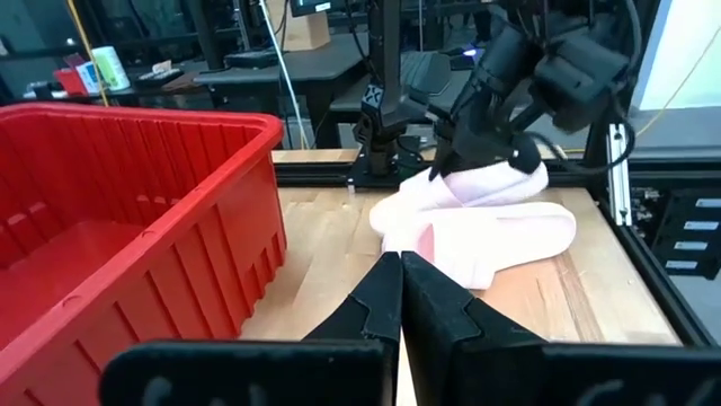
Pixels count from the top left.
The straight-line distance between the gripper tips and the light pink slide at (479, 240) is 38.2 centimetres.
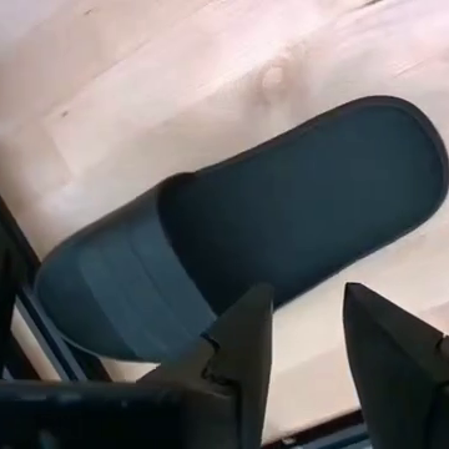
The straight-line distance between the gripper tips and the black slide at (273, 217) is 12.4 centimetres.
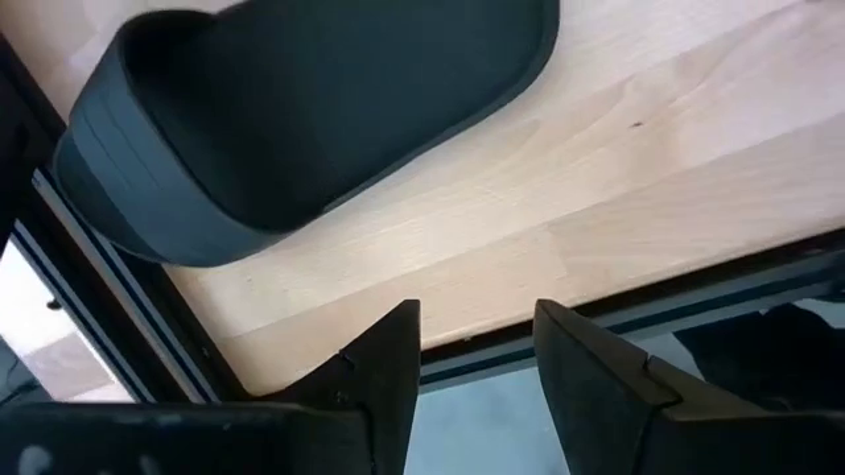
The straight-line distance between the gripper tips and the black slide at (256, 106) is 13.4 centimetres.
